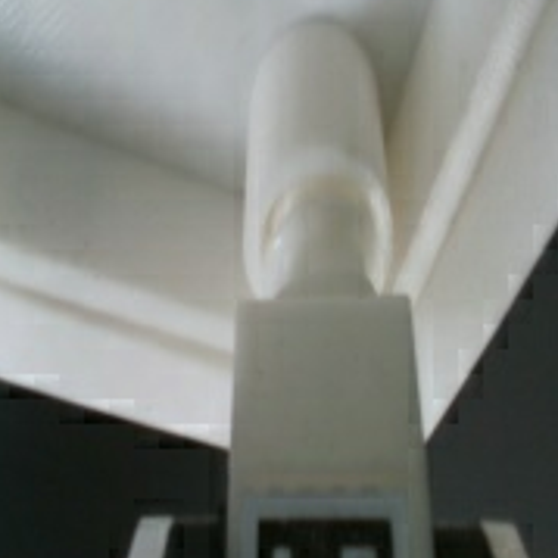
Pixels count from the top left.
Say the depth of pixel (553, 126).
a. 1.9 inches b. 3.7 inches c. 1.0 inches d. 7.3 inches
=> b. 3.7 inches
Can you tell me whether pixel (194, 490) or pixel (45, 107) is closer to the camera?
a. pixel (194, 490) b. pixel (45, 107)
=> b. pixel (45, 107)
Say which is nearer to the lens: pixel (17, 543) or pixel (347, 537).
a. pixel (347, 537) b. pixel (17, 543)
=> a. pixel (347, 537)
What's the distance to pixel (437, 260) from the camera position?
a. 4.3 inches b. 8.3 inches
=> a. 4.3 inches
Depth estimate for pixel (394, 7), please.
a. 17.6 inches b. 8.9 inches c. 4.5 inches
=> c. 4.5 inches
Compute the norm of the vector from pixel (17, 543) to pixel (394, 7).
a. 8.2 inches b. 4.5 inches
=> a. 8.2 inches
